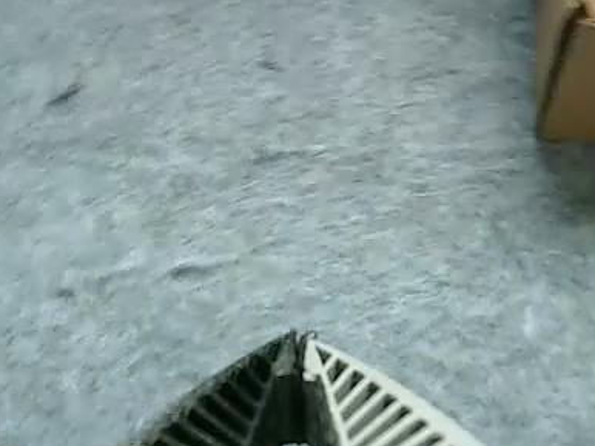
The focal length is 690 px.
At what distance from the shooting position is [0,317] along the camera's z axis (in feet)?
0.66

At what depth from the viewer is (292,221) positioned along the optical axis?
0.658 feet

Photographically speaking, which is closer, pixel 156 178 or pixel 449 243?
pixel 449 243

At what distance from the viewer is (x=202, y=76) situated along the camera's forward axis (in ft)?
0.76

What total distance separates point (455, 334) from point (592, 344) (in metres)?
0.03

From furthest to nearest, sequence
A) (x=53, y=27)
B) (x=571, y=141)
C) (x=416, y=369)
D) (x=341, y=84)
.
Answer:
(x=53, y=27)
(x=341, y=84)
(x=571, y=141)
(x=416, y=369)

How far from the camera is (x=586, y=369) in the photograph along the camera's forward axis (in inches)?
6.56

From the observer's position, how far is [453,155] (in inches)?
7.98

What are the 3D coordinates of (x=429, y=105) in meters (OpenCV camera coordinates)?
(0.040, -0.036, 0.213)

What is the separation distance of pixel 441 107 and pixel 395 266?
0.06 m

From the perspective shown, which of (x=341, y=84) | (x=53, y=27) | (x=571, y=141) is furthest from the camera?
(x=53, y=27)

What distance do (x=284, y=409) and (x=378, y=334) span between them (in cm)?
6.8

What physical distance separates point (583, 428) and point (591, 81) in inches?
3.37

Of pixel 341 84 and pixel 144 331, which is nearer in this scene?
pixel 144 331

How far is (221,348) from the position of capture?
0.18 metres

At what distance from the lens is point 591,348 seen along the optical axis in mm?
169

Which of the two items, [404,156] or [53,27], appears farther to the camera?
[53,27]

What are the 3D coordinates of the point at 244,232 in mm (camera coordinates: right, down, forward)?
(-15, 3, 201)

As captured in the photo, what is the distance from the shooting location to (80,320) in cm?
19.7

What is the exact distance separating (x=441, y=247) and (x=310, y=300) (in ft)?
0.13

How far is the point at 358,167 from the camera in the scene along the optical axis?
0.675 feet

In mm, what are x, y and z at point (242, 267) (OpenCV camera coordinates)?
(-15, 13, 196)

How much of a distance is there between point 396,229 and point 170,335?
0.226 feet
